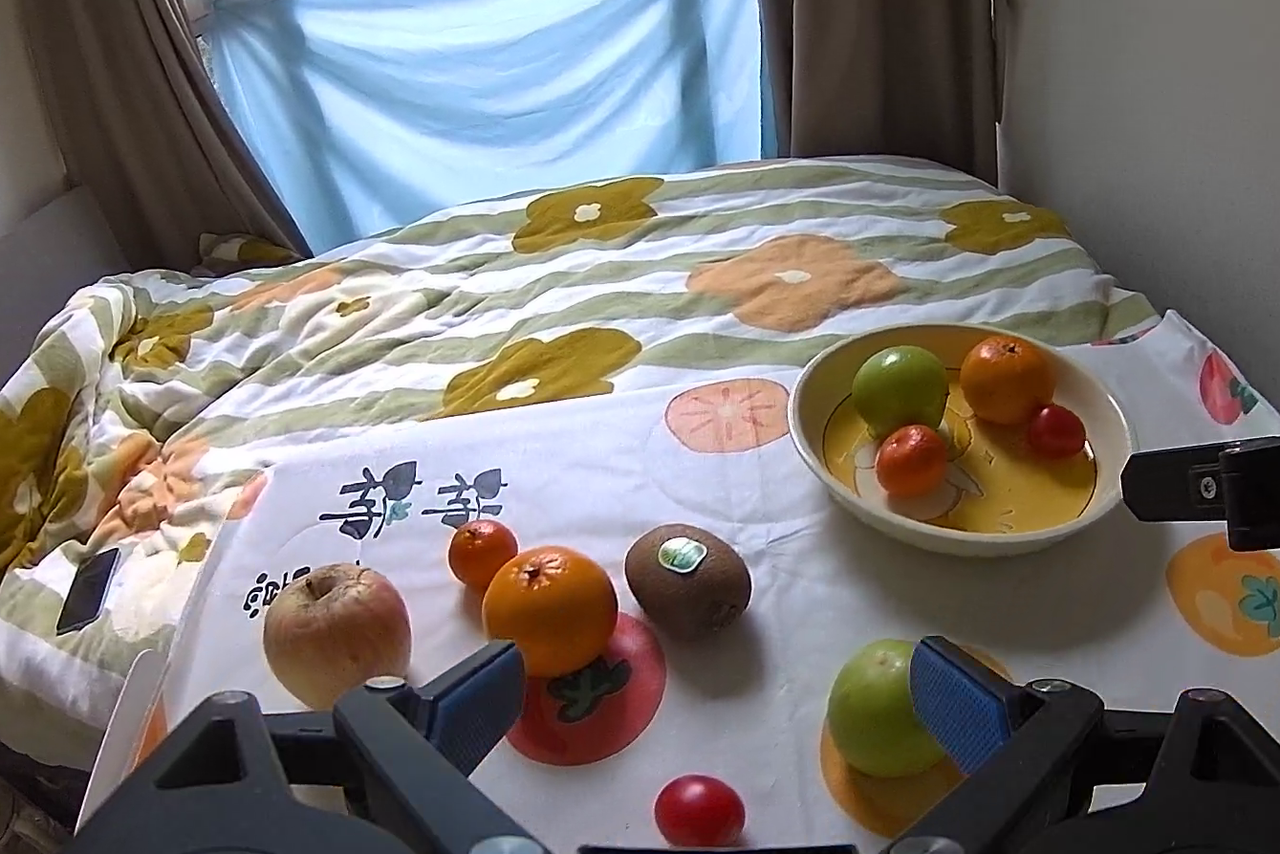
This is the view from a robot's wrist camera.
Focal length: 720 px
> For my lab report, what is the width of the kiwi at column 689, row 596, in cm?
4.9 centimeters
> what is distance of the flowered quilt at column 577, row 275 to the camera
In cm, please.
105.1 centimeters
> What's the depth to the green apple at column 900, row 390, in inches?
15.1 inches
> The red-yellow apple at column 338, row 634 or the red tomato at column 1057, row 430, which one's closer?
the red-yellow apple
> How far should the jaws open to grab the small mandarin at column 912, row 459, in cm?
3.9 centimeters
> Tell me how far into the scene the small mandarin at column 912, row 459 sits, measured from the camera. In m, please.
0.354 meters
